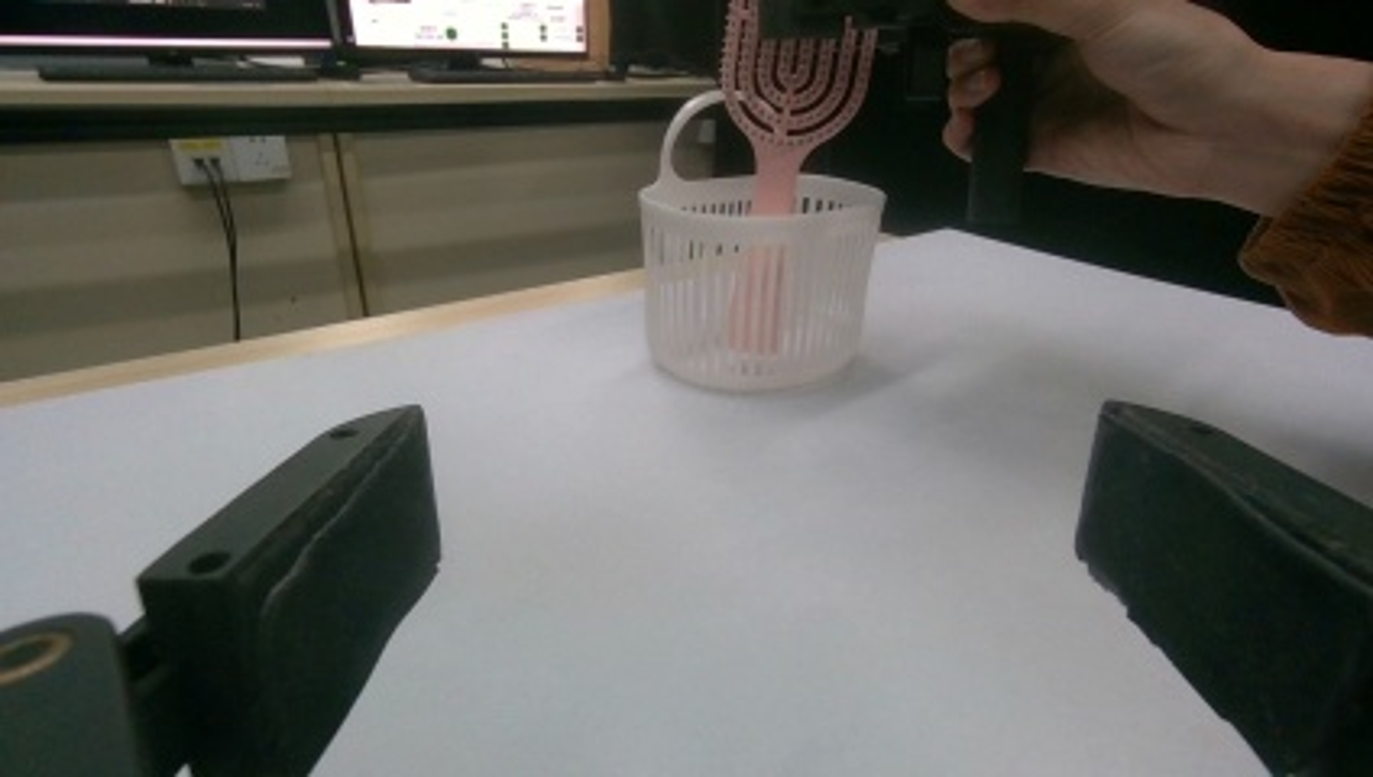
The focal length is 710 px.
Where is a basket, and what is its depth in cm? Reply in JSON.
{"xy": [756, 280], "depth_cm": 33.2}
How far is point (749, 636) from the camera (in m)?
0.22
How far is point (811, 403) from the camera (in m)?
0.36
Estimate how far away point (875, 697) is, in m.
0.20
